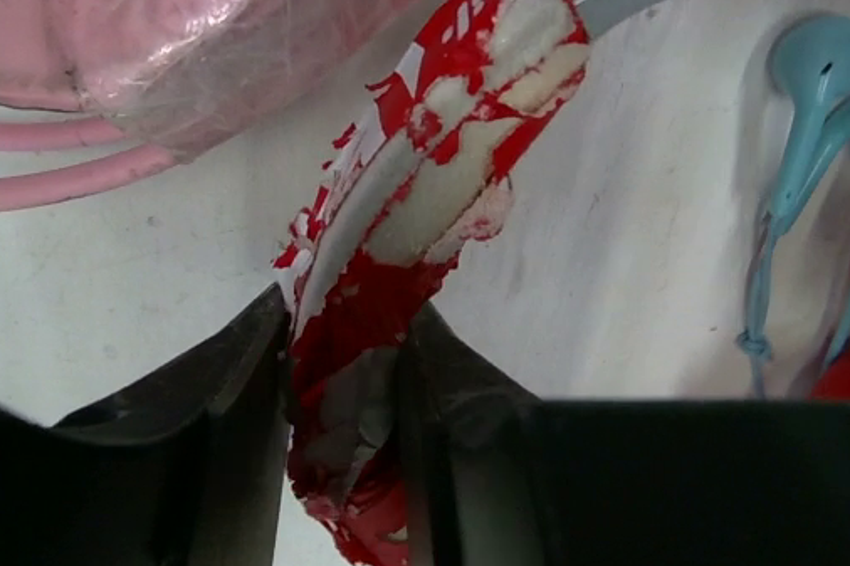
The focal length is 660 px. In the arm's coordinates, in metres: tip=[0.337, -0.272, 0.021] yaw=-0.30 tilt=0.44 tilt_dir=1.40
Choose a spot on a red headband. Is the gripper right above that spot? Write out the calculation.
Red headband: pixel (424, 177)
Going straight down, the gripper lands at: (345, 298)
Gap right in the image ≈ 0.017 m
Gap up in the image ≈ 0.048 m
Image right, in the arm's axes = (cos(yaw), sin(yaw)) = (cos(-0.30), sin(-0.30)) = (0.955, -0.296)
Image up, in the arm's axes = (-sin(yaw), cos(yaw)) = (0.296, 0.955)
Move = gap right × image right + gap up × image up = 0.017 × (0.955, -0.296) + 0.048 × (0.296, 0.955) = (0.030, 0.041) m
Goal = tip + move = (0.337, -0.272) + (0.030, 0.041) = (0.367, -0.231) m
Length of the move = √(0.030² + 0.041²) = 0.051 m
Lined up (within 0.02 m)? 0.051 ≥ 0.02, so no
